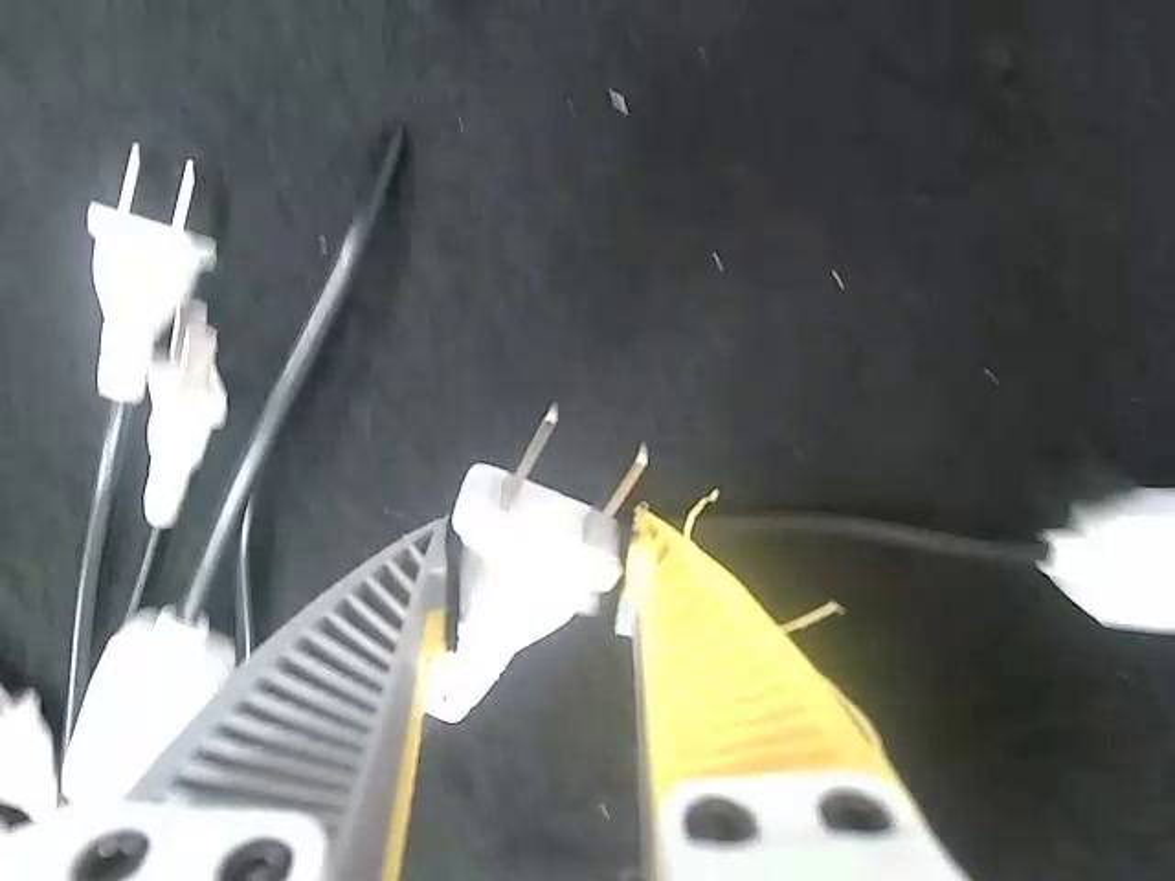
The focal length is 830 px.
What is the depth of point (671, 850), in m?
0.072
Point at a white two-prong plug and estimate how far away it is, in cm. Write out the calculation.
Location: (540, 551)
Edges: (461, 554), (608, 588)
Size in pixels = sqrt((608 - 461)^2 + (588 - 554)^2) = 151 px
True size: about 2.4 cm
Depth = focal length * true size / size in pixels = 830 * 2.4 / 151 = 13.2 cm
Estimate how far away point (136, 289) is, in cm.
17.7
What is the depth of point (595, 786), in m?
0.230
